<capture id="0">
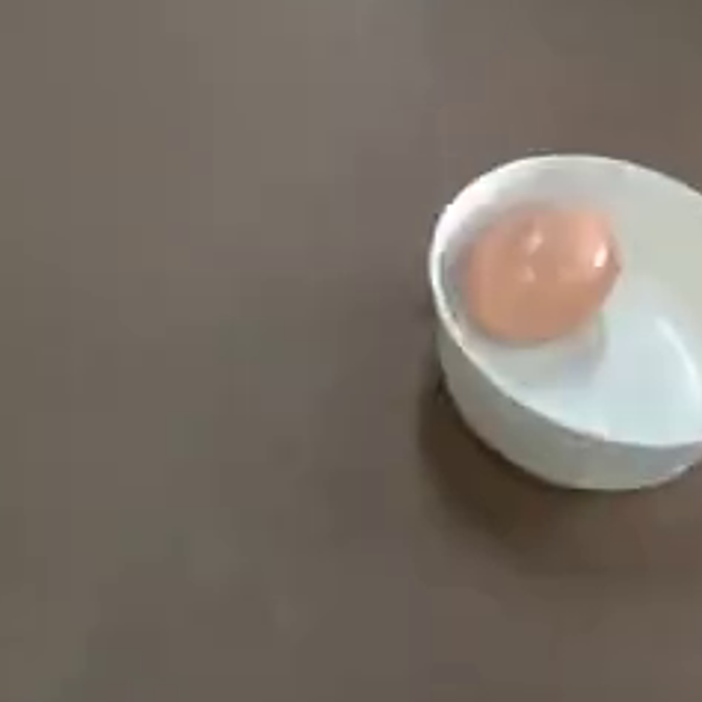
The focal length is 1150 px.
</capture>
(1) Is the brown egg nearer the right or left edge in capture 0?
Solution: Right.
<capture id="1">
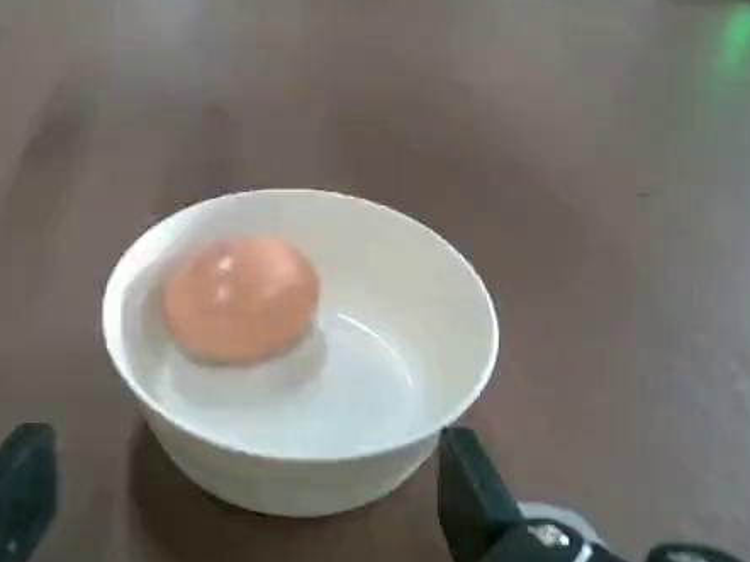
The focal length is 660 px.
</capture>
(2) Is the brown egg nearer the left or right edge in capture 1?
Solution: Left.
